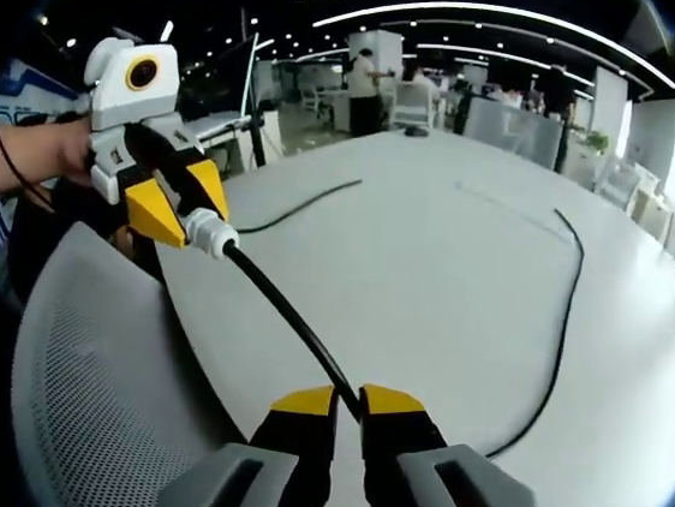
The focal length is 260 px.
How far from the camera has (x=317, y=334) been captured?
25.1 cm

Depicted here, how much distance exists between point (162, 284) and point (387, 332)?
0.34 metres

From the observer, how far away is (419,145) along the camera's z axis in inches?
31.62

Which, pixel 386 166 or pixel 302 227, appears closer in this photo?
pixel 302 227

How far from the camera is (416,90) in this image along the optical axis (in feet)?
7.72

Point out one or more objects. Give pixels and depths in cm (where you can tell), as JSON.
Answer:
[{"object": "gland", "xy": [210, 233], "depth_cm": 11.2}, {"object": "cable", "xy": [293, 314]}]

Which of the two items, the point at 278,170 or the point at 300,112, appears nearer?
the point at 278,170

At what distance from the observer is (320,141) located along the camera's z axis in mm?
3561

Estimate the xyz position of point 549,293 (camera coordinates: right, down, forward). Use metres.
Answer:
(0.302, 0.054, 0.265)

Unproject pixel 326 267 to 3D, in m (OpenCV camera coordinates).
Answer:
(-0.015, 0.018, 0.331)

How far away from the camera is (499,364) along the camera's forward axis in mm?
202

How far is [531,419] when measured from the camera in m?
0.15

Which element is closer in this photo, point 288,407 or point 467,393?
point 288,407

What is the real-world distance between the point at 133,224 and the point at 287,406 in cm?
12.9

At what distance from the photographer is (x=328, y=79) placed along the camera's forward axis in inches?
168.85

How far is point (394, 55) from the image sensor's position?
11.621 ft

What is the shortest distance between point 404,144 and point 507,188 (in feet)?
1.29

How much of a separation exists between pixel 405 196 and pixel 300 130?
14.113 ft
